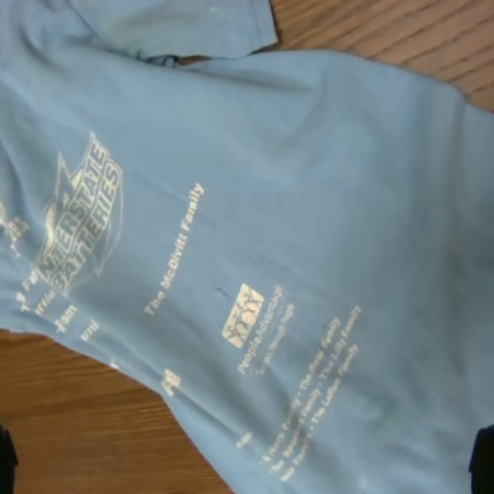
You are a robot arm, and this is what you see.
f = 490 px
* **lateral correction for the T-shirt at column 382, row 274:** Right.
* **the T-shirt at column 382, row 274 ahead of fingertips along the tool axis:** 188 mm.
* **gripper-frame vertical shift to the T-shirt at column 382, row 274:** Down 50 mm.
